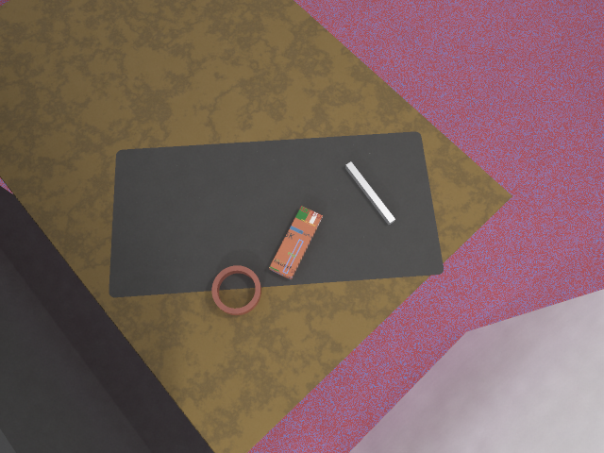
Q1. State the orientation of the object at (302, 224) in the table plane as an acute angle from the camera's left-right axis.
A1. 64 deg.

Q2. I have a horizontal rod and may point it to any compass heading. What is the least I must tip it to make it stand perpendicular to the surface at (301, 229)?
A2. 90 deg.

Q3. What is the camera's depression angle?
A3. 72 deg.

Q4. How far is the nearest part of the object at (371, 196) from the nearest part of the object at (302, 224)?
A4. 109 mm.

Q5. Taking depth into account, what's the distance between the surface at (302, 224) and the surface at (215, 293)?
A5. 226 mm.

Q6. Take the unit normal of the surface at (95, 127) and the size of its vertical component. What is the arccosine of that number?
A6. 0 deg.

